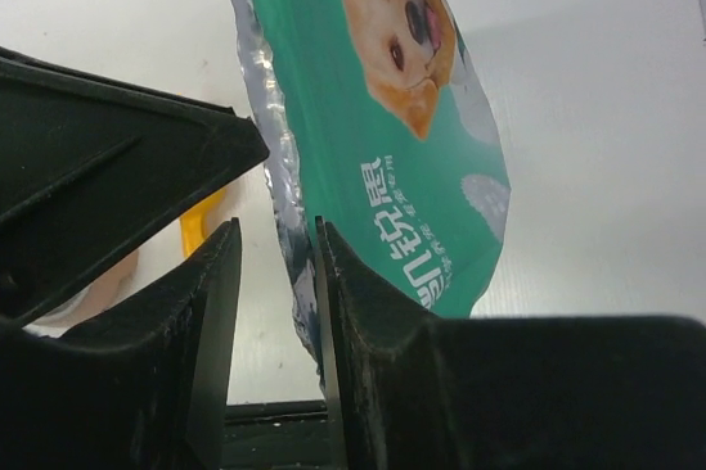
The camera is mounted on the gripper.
Give the along-axis distance from the fingertip plane to the teal-green bag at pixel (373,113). Use cm. Answer in a sentence.
=> The forward distance from the fingertips along the tool axis to the teal-green bag is 7.5 centimetres.
how far sideways is the teal-green bag from the tool tip
Use cm. Answer in a sentence.
=> To be in line with the teal-green bag, the fingertips should slide 3.9 centimetres right.
